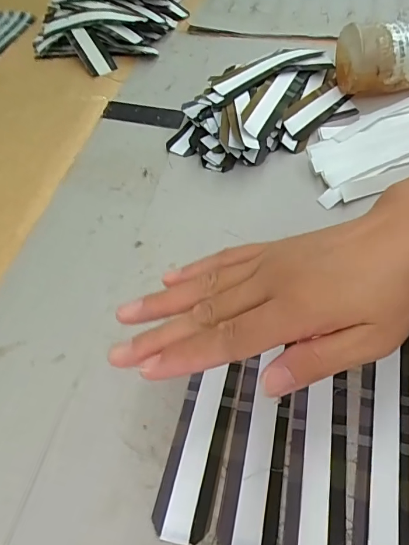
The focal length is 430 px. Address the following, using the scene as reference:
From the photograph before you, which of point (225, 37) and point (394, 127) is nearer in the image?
point (394, 127)

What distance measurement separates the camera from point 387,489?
235mm

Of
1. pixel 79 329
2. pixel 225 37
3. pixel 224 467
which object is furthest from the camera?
pixel 225 37

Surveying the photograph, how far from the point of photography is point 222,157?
38.3 centimetres

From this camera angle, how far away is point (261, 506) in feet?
0.782

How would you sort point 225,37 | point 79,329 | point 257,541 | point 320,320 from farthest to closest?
point 225,37 > point 79,329 > point 257,541 > point 320,320

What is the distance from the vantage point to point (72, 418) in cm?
28.3

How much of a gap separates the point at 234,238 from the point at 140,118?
190 millimetres

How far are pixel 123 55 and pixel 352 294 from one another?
1.417 ft

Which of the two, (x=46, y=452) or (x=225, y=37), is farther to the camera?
(x=225, y=37)

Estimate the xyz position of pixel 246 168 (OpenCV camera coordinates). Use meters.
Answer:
(0.039, -0.097, 0.381)

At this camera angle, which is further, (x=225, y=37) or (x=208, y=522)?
(x=225, y=37)

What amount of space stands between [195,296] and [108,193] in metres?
0.202

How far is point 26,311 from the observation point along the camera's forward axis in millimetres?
329

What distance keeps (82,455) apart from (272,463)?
112mm

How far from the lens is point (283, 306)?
19.7 cm

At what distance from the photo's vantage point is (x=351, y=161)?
35.1cm

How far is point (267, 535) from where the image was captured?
232 millimetres

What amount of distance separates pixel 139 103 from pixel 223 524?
0.393 meters

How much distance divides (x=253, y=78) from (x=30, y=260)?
25.6 centimetres

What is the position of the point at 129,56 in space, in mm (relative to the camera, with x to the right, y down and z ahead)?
(-87, -256, 490)

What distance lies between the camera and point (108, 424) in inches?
10.87

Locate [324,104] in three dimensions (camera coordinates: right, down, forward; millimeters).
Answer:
(120, -169, 402)
